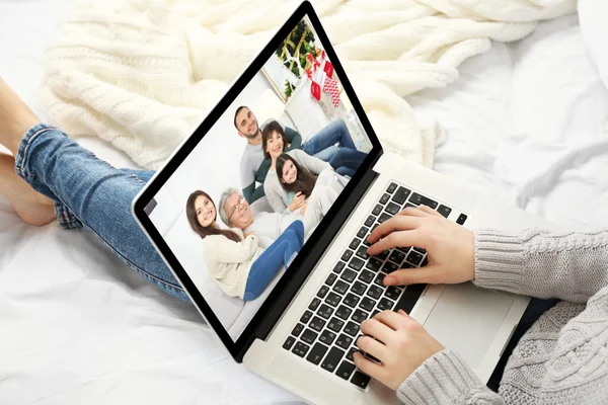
<question>Before I do anything, I need to know how wide the touchpad is.
1) 0.1 feet
2) 0.3 feet
3) 0.2 feet
4) 0.6 feet</question>
<answer>2</answer>
<question>wondering how long the laptop screen is
1) 2.3 feet
2) 0.6 feet
3) 1.1 feet
4) 4.8 feet</question>
<answer>3</answer>
<question>Tell me the actual length of the laptop keyboard.
1) 0.9 feet
2) 5.7 feet
3) 1.6 feet
4) 3.0 feet</question>
<answer>1</answer>
<question>the depth at the laptop screen?
1) 2.9 feet
2) 2.0 feet
3) 4.2 feet
4) 6.1 feet</question>
<answer>3</answer>
<question>At what distance from the camera does the touchpad appear?
1) 14.3 feet
2) 7.8 feet
3) 4.3 feet
4) 2.3 feet</question>
<answer>3</answer>
<question>Camera distance of the laptop keyboard?
1) 1.2 feet
2) 0.6 feet
3) 2.3 feet
4) 4.4 feet</question>
<answer>4</answer>
